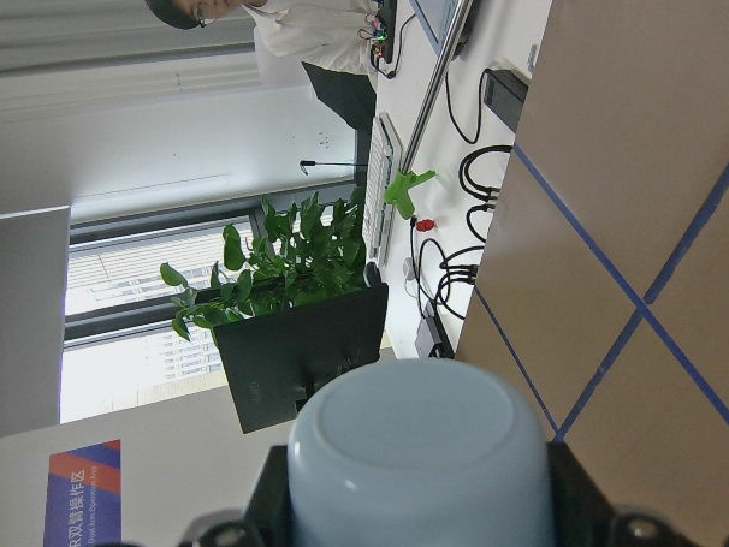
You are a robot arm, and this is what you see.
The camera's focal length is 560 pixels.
Find out if point (685, 523) is farther than 100 cm from the camera
Return a boolean.
Answer:
False
Please give distance of point (685, 523) from point (316, 30). (in centimetres)
Answer:
roughly 139.8 cm
Going by depth from the camera, is point (689, 155) the nearer one relative to point (686, 457)? Return a boolean.
Answer:
True
